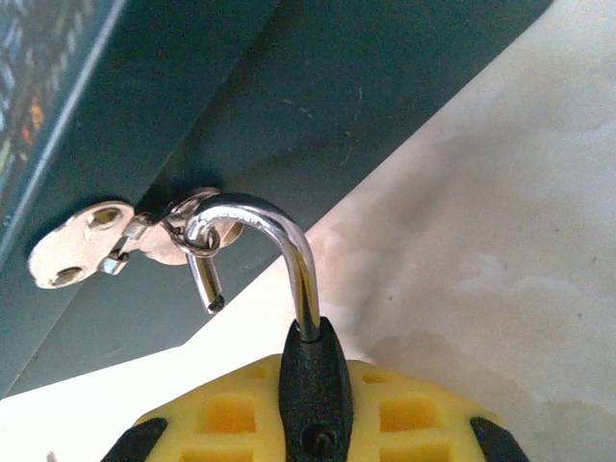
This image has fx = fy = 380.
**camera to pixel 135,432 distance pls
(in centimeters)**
6.0 cm

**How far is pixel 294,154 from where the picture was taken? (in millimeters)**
75 mm

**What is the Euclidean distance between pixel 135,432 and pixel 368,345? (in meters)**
0.061 m

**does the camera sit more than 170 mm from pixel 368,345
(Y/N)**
N

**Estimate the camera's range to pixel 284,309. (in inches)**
4.7 in

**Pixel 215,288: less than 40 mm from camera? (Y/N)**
N

